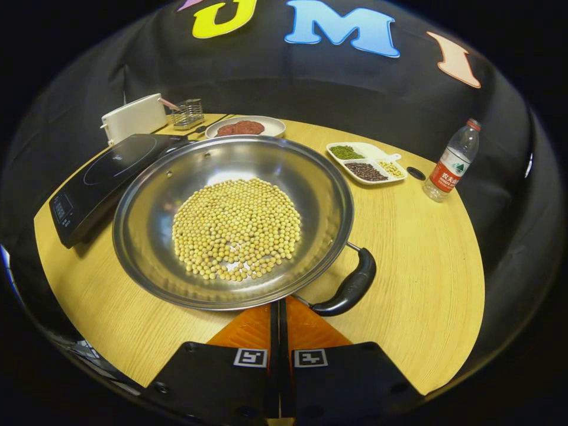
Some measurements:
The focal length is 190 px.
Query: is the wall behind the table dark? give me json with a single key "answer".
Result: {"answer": "yes"}
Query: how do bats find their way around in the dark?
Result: many bats use echolocation, making high-pitched calls and listening for the echoes.
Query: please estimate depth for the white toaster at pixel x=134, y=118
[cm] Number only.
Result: 38.6
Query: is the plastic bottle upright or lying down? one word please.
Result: upright
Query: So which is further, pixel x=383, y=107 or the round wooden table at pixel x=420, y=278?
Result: pixel x=383, y=107
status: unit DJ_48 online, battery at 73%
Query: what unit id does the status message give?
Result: it's DJ_48
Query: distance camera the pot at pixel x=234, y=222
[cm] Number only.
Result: 22.8
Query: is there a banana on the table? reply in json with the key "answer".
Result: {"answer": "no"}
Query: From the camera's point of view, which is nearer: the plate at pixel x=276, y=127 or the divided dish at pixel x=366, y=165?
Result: divided dish
